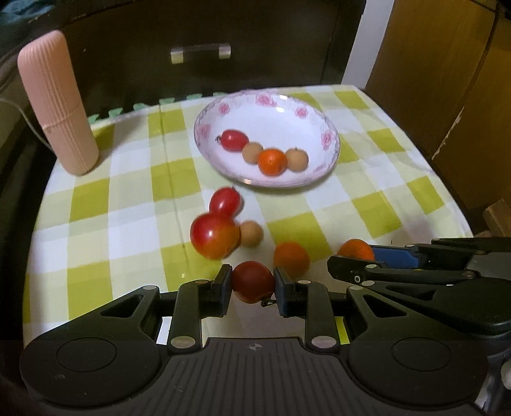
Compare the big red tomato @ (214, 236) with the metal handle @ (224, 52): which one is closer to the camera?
big red tomato
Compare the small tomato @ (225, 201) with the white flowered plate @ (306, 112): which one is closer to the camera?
small tomato
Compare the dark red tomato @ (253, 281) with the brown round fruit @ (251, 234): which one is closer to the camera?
dark red tomato
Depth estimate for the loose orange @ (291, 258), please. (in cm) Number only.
20.5
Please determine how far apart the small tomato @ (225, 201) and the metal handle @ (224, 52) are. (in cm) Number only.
24.0
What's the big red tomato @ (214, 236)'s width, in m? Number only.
0.044
